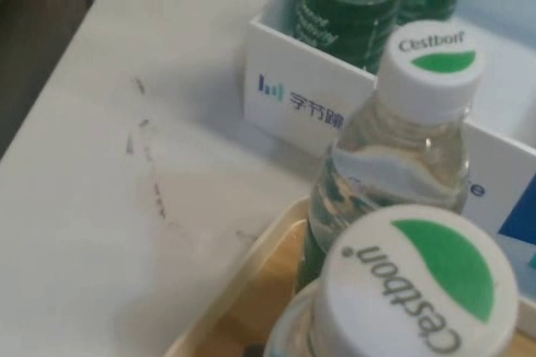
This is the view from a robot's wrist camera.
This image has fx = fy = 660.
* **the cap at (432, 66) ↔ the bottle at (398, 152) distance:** 31 mm.
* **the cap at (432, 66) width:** 31 mm.
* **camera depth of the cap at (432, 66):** 211 mm.
